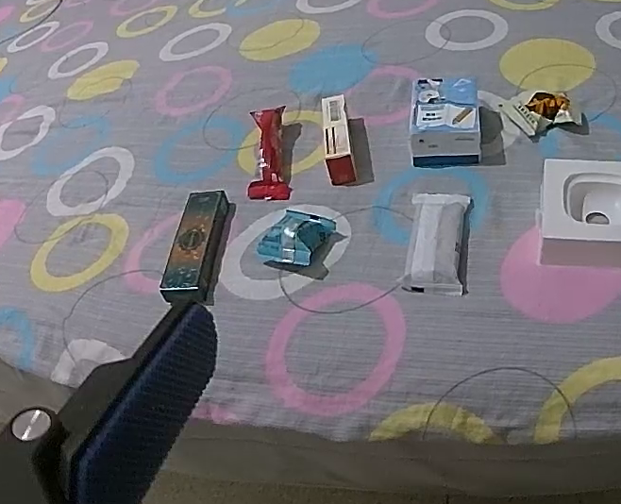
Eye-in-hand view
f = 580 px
**What's farther from the viewpoint: the surface at (461, 178) or the surface at (99, 172)?**
the surface at (99, 172)

**How far is the surface at (461, 178) to the surface at (405, 281)? Give it in mm.**
around 131 millimetres

**i need the depth for the surface at (288, 453)
Give it in mm.**
around 438 millimetres

**Camera-to-surface at (274, 78) range? Give it in mm.**
around 683 millimetres

